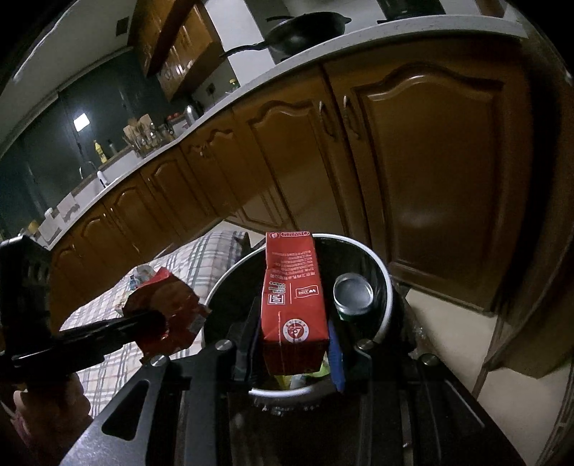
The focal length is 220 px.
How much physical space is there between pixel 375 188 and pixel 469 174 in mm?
247

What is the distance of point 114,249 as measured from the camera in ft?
3.792

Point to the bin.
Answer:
(382, 323)

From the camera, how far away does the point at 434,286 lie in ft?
1.822

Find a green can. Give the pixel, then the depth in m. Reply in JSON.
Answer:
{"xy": [353, 296], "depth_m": 0.230}

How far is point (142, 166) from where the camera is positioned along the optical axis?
1156 mm

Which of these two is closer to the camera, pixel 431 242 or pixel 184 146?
pixel 431 242

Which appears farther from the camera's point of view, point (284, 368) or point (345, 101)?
point (345, 101)

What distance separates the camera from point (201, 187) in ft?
4.777

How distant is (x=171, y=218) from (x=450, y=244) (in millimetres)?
1573

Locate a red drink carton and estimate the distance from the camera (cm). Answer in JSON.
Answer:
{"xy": [292, 287], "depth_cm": 11.5}

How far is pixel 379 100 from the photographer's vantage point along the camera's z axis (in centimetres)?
35.3

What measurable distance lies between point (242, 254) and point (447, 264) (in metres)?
0.515

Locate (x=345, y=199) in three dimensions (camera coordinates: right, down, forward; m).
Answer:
(0.159, -0.138, 0.619)

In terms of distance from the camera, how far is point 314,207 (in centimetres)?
75.0

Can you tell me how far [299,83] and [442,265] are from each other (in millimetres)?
604

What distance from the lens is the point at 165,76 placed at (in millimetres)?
1251

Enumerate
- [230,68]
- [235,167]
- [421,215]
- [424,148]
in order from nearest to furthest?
1. [424,148]
2. [421,215]
3. [235,167]
4. [230,68]

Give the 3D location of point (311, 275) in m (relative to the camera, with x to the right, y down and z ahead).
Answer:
(0.012, 0.016, 0.121)

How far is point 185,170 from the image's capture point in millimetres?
1360
